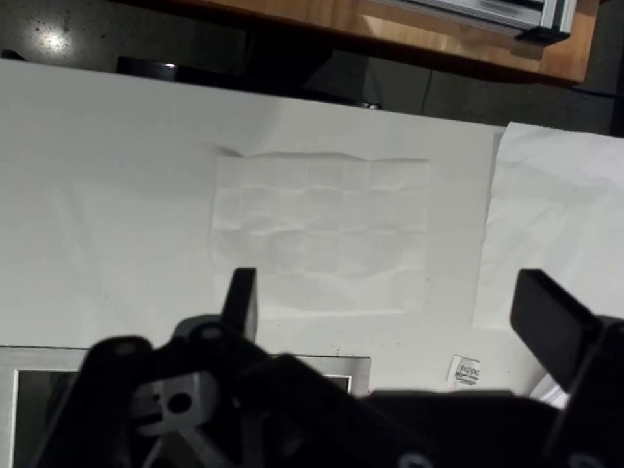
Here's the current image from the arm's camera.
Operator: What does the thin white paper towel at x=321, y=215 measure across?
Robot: Approx. 0.176 meters
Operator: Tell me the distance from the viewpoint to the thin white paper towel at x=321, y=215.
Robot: Approx. 0.381 meters
